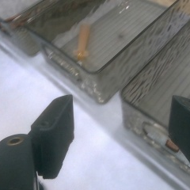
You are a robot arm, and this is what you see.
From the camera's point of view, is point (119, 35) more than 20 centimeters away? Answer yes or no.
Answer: Yes.
